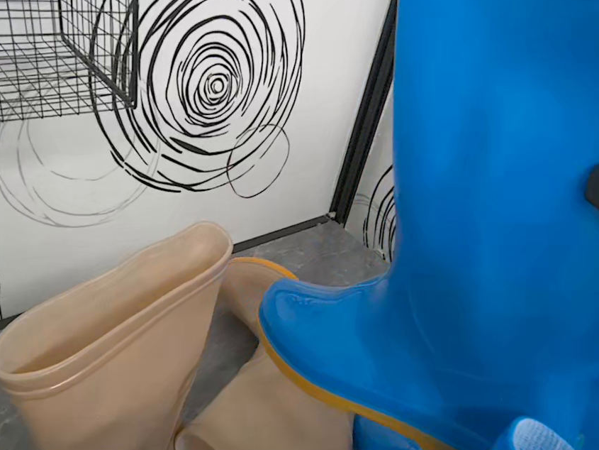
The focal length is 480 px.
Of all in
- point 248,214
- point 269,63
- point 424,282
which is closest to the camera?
point 424,282

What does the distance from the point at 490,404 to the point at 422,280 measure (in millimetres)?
85

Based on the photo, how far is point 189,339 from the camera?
0.33 meters

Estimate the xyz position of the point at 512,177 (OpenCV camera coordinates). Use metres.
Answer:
(0.102, -0.019, 0.250)

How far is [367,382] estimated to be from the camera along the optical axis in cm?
33.0

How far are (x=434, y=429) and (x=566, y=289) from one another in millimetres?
124

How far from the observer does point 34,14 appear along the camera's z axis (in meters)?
0.47

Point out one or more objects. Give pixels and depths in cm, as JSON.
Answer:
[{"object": "fallen boot", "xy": [266, 434], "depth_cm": 41.6}]

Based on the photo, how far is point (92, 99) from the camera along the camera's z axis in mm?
548

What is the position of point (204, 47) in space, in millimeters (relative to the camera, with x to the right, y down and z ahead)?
(-123, -203, 616)

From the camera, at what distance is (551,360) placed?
273mm

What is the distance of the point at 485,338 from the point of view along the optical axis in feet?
0.94

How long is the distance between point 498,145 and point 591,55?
0.155 ft

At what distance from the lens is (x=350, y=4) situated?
74.8 centimetres

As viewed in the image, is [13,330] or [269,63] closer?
[13,330]

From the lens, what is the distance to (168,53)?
23.15 inches

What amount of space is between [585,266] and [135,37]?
0.44 metres

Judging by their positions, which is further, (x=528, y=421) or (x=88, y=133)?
(x=88, y=133)
